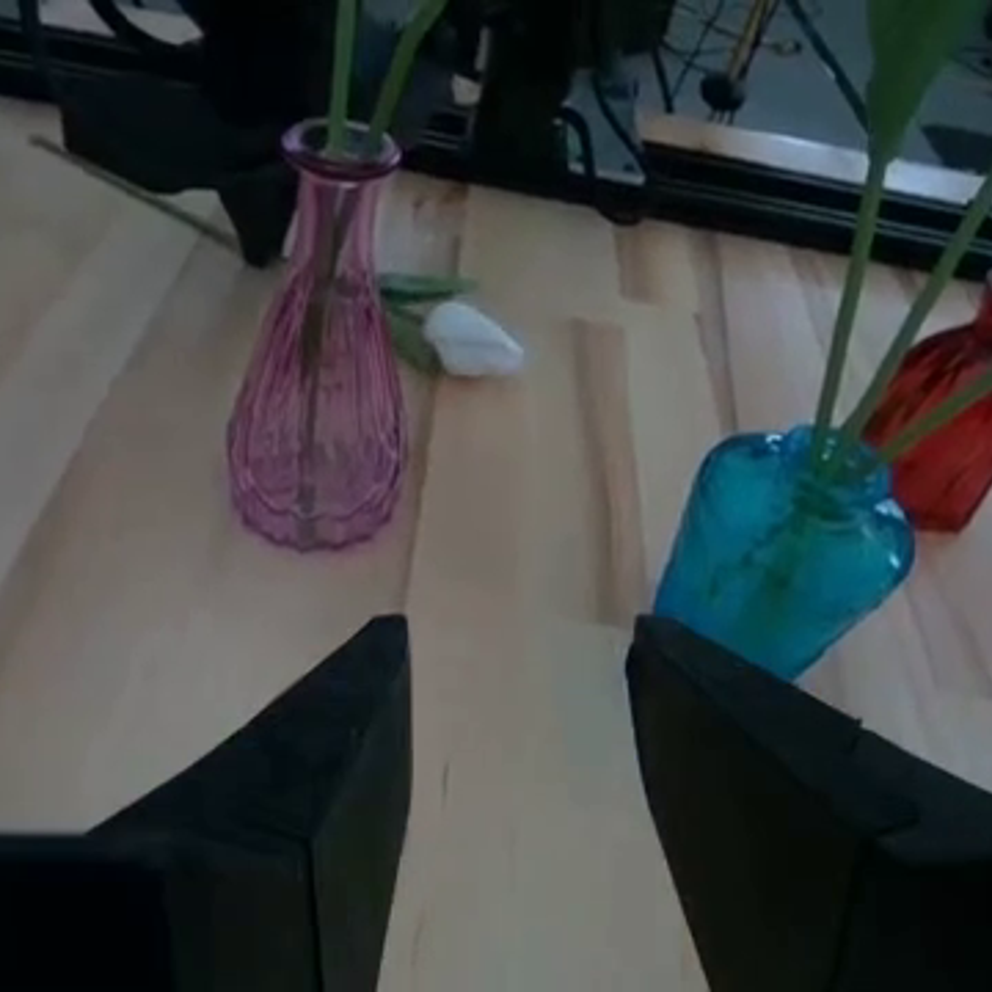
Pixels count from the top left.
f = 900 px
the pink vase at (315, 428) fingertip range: 210 millimetres
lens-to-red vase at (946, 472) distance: 373 millimetres
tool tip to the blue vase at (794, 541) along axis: 147 millimetres
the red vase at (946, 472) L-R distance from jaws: Right 199 millimetres
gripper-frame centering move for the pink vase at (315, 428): Left 56 millimetres / down 29 millimetres
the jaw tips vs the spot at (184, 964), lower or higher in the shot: Higher
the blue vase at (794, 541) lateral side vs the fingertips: Right
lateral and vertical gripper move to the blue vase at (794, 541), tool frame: Right 92 millimetres / down 48 millimetres
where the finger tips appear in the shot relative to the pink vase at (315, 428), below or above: Below
